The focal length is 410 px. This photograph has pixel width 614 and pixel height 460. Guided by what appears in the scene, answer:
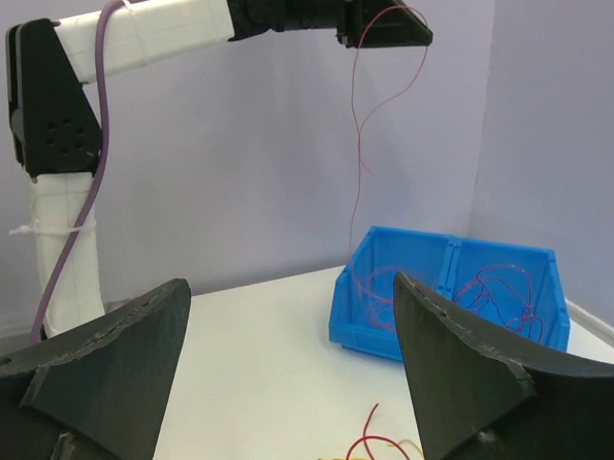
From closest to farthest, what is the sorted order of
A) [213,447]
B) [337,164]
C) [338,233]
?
[213,447] < [337,164] < [338,233]

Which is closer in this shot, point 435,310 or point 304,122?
point 435,310

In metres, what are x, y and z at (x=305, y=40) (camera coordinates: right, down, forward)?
(-0.002, -0.315, 0.677)

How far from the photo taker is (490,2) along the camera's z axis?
0.753m

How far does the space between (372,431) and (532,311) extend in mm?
351

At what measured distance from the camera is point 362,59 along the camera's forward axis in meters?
0.719

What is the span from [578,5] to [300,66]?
43.6 centimetres

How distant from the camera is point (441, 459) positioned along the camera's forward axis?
3.87 inches

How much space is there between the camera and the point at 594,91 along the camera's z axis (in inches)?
24.40

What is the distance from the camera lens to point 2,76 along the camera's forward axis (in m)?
0.559

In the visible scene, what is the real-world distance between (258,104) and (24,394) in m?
0.678

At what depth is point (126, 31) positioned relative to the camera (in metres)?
0.386

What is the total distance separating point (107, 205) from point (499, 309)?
0.692 m

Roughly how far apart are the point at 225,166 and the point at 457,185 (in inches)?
19.98

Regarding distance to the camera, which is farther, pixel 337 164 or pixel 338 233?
pixel 338 233

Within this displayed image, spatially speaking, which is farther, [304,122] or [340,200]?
[340,200]

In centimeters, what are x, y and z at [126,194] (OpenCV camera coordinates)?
(-30.7, -6.0, 68.8)

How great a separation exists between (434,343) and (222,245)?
708mm

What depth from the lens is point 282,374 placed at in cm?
58.6

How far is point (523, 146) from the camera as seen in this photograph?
2.515ft

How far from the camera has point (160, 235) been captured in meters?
0.738

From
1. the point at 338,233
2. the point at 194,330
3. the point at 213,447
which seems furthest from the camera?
the point at 338,233

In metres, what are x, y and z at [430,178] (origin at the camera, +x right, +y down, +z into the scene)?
(0.263, -0.108, 0.868)
